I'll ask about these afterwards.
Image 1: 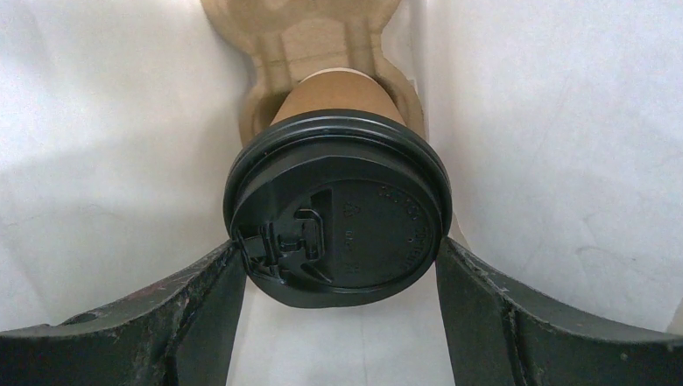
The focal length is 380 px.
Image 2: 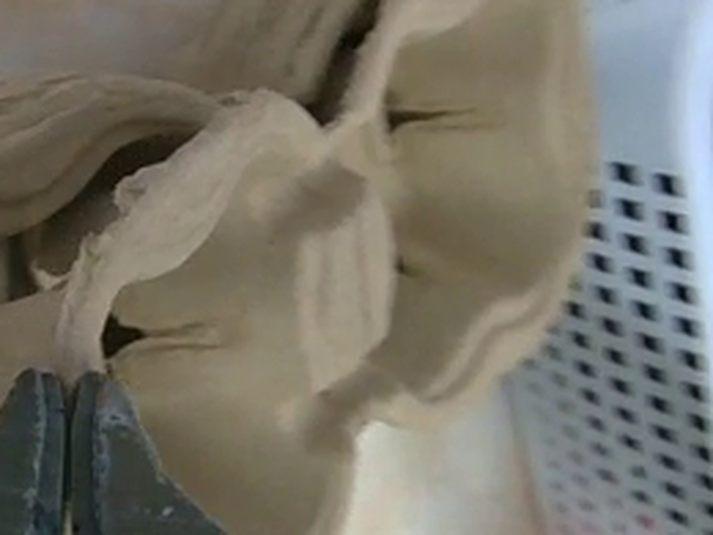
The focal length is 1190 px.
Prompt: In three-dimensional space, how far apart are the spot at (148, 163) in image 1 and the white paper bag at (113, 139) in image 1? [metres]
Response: Between the spot at (148, 163) in image 1 and the white paper bag at (113, 139) in image 1, the distance is 0.023 m.

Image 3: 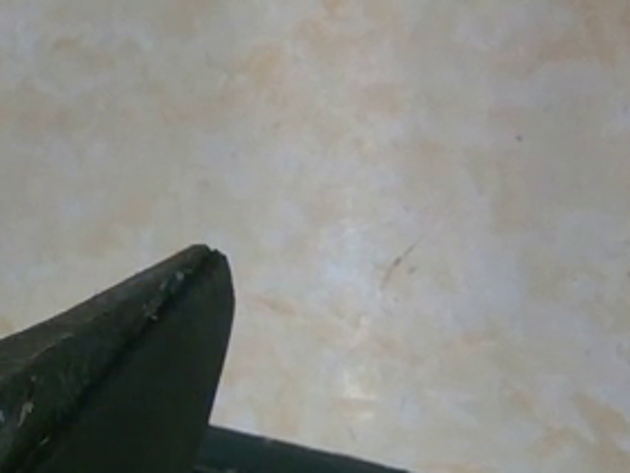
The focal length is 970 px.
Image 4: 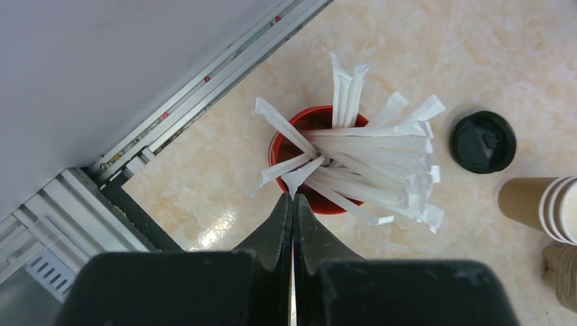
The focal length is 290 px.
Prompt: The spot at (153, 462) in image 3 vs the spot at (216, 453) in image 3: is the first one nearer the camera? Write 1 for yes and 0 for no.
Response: 1

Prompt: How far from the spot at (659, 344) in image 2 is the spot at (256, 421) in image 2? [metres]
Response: The distance separating the spot at (256, 421) in image 2 and the spot at (659, 344) in image 2 is roughly 0.170 m.

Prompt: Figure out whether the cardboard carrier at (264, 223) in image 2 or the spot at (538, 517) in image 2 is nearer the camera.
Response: Between the spot at (538, 517) in image 2 and the cardboard carrier at (264, 223) in image 2, the one that comes first in depth is the cardboard carrier at (264, 223) in image 2.

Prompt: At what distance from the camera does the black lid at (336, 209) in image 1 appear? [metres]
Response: The black lid at (336, 209) in image 1 appears at a camera distance of 0.134 m.

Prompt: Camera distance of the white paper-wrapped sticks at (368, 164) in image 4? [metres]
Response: The white paper-wrapped sticks at (368, 164) in image 4 sits 0.268 m from the camera.

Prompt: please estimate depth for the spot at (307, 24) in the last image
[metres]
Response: As far as I can tell, the spot at (307, 24) in the last image is 0.417 m from the camera.

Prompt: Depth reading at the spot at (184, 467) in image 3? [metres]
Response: The estimated depth of the spot at (184, 467) in image 3 from the camera is 0.142 m.

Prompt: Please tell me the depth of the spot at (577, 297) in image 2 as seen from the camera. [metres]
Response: The distance between the camera and the spot at (577, 297) in image 2 comes out to 0.370 m.

